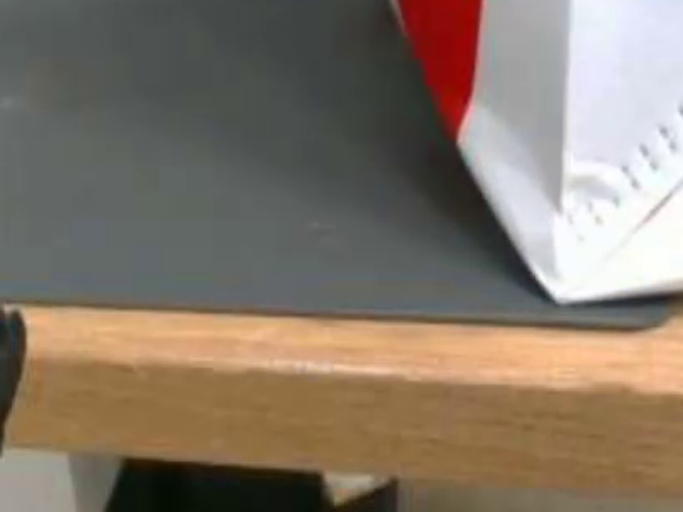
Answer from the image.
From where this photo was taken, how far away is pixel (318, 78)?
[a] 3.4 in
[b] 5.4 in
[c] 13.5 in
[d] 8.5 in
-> c
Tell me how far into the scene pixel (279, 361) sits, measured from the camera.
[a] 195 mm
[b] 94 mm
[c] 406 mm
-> a
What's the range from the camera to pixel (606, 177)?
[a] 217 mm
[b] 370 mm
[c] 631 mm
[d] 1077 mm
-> a
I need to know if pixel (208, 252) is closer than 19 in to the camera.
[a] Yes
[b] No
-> a
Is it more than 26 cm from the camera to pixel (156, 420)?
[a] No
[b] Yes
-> a
